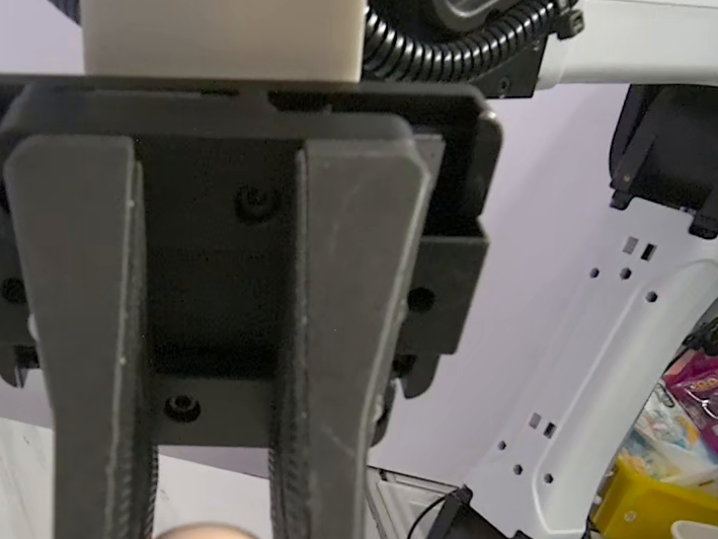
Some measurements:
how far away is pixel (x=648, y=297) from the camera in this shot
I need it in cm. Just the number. 41.8
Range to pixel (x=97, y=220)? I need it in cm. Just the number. 9.8
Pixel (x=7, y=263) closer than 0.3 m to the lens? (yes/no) yes
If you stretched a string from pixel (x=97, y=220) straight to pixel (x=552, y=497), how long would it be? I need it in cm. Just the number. 39.2
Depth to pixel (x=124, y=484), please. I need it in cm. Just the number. 7.8
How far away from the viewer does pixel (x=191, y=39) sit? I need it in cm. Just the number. 12.5
